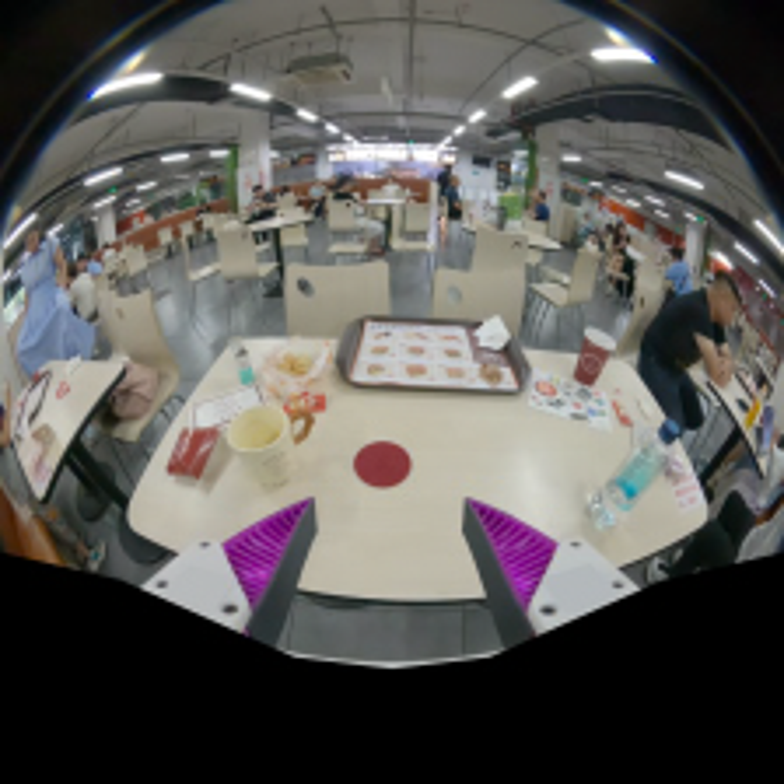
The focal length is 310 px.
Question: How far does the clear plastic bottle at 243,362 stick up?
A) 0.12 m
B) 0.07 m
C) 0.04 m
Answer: B)

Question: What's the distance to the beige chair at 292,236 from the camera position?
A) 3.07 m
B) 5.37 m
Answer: A)

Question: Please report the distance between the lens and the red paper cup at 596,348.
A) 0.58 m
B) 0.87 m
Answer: A)

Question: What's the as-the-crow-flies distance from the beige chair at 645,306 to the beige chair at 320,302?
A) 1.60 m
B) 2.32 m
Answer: A)

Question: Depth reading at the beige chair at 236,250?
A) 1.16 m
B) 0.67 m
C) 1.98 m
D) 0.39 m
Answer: C)

